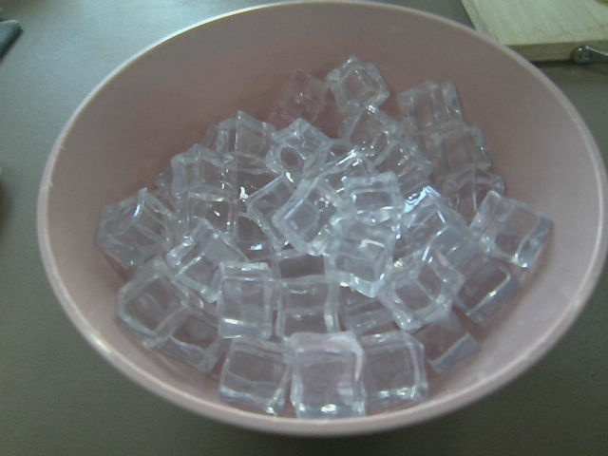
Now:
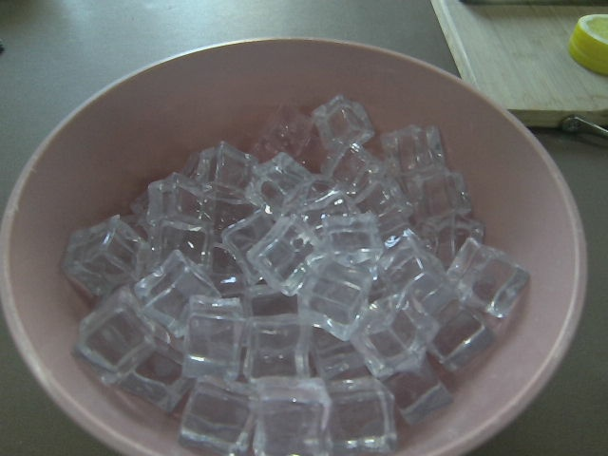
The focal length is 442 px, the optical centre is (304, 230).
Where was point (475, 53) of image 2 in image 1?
out of view
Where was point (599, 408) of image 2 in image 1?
out of view
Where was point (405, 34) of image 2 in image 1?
out of view
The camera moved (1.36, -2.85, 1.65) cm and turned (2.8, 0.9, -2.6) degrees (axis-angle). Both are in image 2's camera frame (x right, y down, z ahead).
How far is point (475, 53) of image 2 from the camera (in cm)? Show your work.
Same point in image 1: out of view, so can't triangulate
Depth ≈ 37.2 cm
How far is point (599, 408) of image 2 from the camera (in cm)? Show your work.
Same point in image 1: out of view, so can't triangulate
Depth ≈ 21.3 cm
